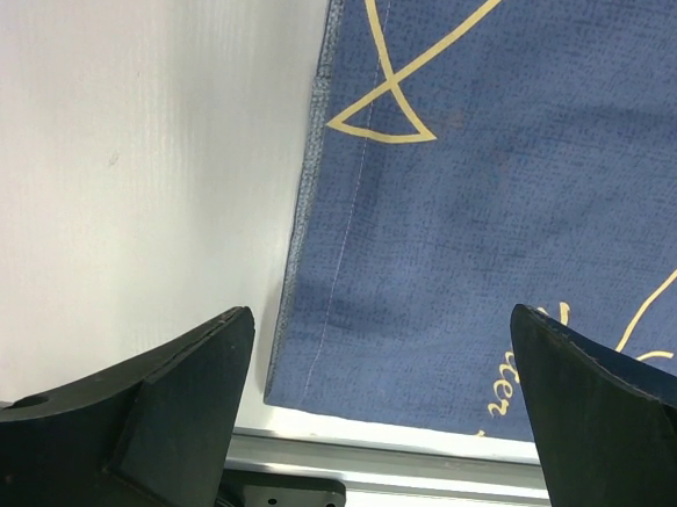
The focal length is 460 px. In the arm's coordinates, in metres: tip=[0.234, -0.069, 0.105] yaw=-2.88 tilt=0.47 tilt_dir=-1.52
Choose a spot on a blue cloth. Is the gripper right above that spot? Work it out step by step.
Blue cloth: at (548, 164)
Going straight down, the gripper lands at: (364, 228)
Error right in the image ≈ 0.092 m
Error up in the image ≈ 0.029 m
Image right, in the arm's axes = (cos(yaw), sin(yaw)) = (cos(-2.88), sin(-2.88)) = (-0.966, -0.259)
Image up, in the arm's axes = (-sin(yaw), cos(yaw)) = (0.259, -0.966)
Move = error right × image right + error up × image up = 0.092 × (-0.966, -0.259) + 0.029 × (0.259, -0.966) = (-0.081, -0.052) m
Target = tip + move = (0.234, -0.069) + (-0.081, -0.052) = (0.153, -0.121) m
Distance to move = √((-0.081)² + (-0.052)²) = 0.096 m
Lined up (within 0.02 m)? 0.096 ≥ 0.02, so no
